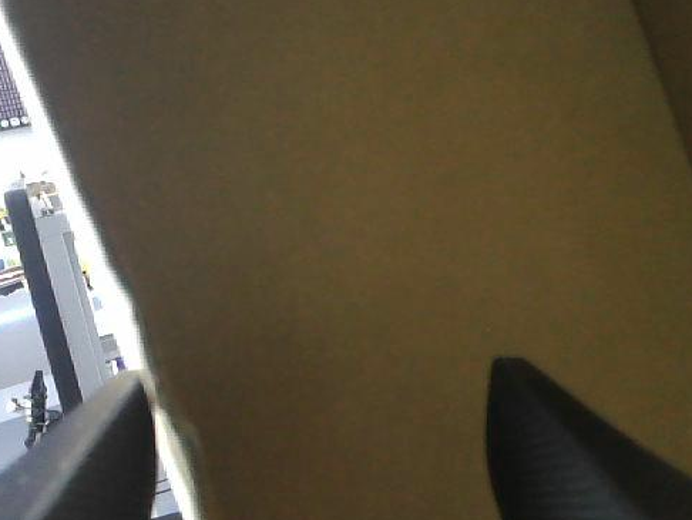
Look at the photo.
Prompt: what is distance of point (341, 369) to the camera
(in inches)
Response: Somewhere near 5.3 inches.

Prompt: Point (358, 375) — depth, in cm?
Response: Roughly 13.7 centimetres from the viewpoint.

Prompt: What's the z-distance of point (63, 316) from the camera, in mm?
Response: Estimated at 1864 millimetres.

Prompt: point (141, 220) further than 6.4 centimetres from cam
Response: Yep.

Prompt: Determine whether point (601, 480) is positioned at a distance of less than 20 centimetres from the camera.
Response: Yep.

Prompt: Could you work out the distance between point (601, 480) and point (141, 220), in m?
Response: Roughly 0.081 metres in a straight line.

